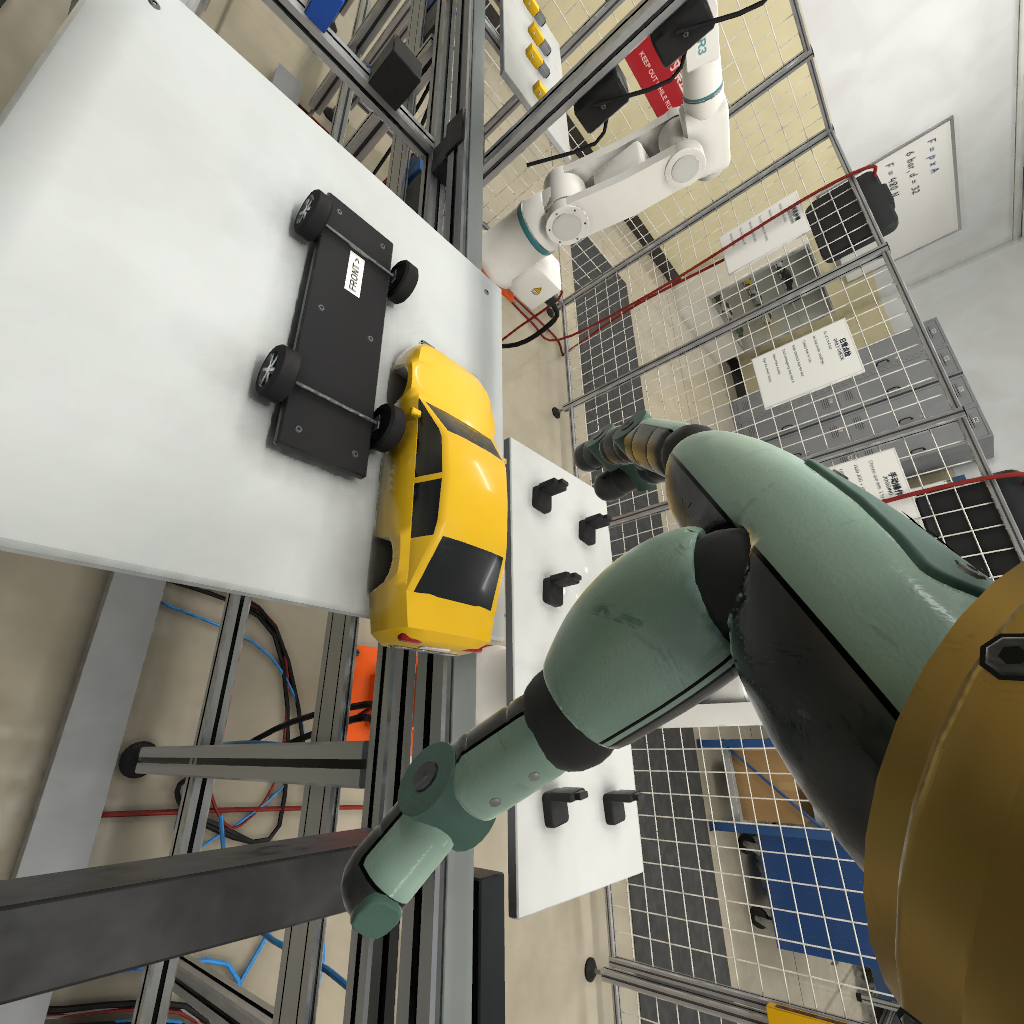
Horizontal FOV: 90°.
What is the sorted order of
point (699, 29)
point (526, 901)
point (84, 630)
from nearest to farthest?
1. point (526, 901)
2. point (699, 29)
3. point (84, 630)

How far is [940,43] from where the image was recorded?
331.1 cm

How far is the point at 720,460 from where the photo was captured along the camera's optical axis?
9.2 cm

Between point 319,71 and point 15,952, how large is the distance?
8.088 feet

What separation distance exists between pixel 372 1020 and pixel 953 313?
6473 millimetres

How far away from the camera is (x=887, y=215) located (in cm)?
172.3

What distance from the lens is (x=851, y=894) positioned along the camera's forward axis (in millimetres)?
2235

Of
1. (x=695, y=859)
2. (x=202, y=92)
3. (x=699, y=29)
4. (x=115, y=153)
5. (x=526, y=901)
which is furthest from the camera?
(x=695, y=859)

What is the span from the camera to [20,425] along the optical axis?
0.804ft

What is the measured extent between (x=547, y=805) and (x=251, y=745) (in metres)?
0.37

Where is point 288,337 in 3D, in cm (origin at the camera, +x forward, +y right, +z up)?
(37.7, -16.6, 12.9)

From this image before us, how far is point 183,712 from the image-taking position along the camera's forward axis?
38.61 inches

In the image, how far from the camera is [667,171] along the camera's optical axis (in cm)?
129.2

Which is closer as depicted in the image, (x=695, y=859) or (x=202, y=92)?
(x=202, y=92)

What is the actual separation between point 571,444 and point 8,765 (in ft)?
6.51

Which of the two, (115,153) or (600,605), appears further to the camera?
(115,153)

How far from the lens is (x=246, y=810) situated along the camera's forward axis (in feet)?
3.30

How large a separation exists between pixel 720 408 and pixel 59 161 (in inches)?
214.28

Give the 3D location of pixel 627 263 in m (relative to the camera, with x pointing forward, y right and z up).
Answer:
(2.442, 0.554, 1.193)

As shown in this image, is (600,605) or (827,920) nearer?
(600,605)

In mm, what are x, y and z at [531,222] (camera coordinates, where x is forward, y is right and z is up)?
(1450, 56, 825)

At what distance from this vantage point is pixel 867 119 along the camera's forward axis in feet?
12.17

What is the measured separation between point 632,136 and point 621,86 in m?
0.74
